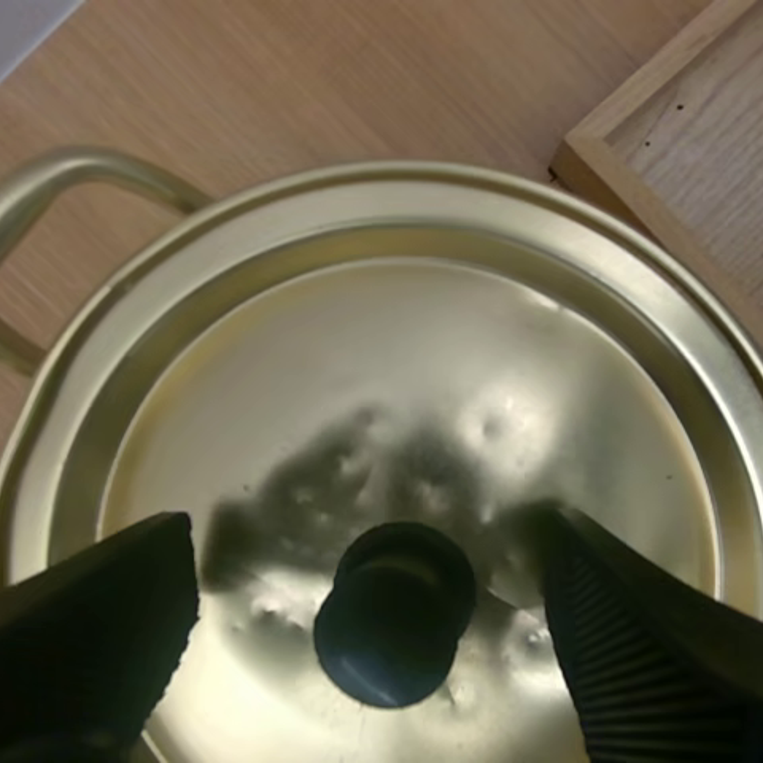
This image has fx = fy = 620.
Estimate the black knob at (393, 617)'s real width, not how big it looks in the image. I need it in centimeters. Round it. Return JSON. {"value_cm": 2}
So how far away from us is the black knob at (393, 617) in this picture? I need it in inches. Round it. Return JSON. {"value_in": 4}
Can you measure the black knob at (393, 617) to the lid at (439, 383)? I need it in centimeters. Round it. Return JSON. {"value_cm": 5}
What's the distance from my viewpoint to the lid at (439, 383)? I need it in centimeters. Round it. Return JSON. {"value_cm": 13}
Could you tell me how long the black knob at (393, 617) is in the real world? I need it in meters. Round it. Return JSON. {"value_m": 0.03}
